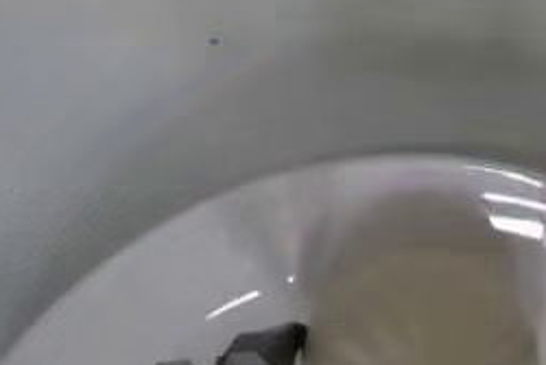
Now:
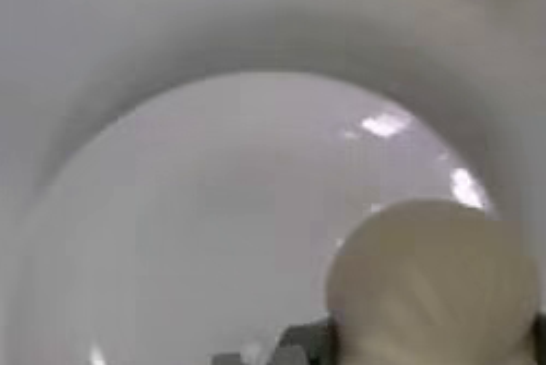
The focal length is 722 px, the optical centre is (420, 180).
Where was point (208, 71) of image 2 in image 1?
[142, 218]
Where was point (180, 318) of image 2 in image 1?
out of view
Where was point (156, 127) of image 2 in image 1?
[68, 356]
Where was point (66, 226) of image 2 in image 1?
out of view
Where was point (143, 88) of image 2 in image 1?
[41, 289]
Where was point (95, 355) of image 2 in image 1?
out of view
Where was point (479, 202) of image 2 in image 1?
out of view
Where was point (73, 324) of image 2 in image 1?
out of view
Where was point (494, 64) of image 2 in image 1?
out of view
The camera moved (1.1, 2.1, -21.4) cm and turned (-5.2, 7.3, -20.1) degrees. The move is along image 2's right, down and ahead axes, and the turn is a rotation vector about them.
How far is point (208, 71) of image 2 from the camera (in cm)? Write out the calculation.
Same point in image 1: (142, 218)
Lens distortion: small
With the camera's turn undone = (142, 218) rotated by (5.2, -7.3, 20.1) degrees = (46, 33)
Parallax in x = 46 − 208 = -162 px
Pixels from centre = 46 − 420 = -374 px
Depth = (focal length × move right − pixels from centre × move ahead) ÷ parallax = (722 × 1.1 − (-374) × (-21.4)) ÷ (-162) = (794.2 − 8003.6) ÷ (-162) = -7209.4 ÷ (-162) = 44.5 cm
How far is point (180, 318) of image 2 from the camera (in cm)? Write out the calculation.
Same point in image 1: out of view, so can't triangulate
Depth ≈ 45.3 cm
